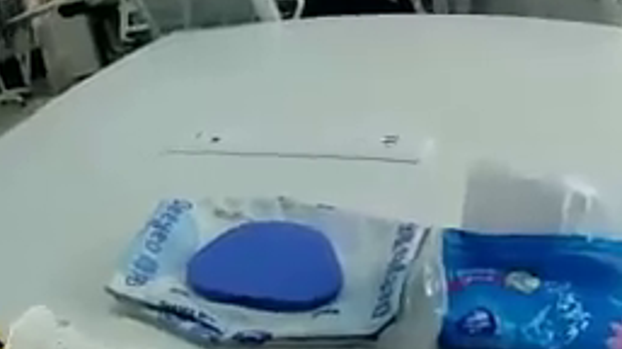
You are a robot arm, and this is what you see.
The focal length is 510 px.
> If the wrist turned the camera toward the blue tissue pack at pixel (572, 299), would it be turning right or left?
right
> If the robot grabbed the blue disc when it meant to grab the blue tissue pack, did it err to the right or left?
left
